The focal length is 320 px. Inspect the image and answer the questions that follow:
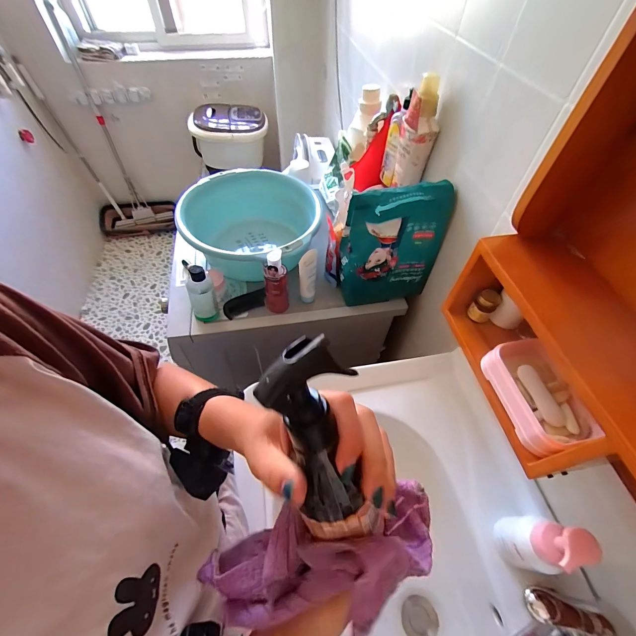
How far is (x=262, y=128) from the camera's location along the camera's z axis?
1.547 meters

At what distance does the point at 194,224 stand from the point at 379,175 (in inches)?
20.80

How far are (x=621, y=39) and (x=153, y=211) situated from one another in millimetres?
2124

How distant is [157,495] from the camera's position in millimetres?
257

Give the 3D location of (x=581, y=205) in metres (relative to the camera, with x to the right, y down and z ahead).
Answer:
(0.292, -0.124, 0.350)

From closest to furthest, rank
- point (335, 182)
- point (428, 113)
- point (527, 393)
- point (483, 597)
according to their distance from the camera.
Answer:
point (527, 393), point (483, 597), point (428, 113), point (335, 182)

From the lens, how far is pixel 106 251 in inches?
72.82

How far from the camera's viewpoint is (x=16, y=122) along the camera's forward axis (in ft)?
4.201

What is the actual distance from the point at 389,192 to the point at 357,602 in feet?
1.858

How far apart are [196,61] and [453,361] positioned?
1.762 m

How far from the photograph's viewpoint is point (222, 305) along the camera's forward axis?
0.783 metres

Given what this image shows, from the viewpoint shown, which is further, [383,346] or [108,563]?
[383,346]

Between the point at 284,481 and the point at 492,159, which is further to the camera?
the point at 492,159

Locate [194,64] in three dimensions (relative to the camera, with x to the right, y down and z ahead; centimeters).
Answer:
(-59.0, -120.5, 150.2)

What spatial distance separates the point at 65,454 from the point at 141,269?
1850mm

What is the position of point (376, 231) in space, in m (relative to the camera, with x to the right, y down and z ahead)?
(0.114, -0.169, 0.617)

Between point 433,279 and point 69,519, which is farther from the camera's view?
point 433,279

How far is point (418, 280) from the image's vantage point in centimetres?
75.8

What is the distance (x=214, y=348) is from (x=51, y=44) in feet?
5.244

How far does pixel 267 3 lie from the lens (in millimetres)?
1319

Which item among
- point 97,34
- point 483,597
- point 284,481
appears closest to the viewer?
point 284,481

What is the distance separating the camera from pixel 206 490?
294 mm

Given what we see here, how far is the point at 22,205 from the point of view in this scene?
4.416 feet
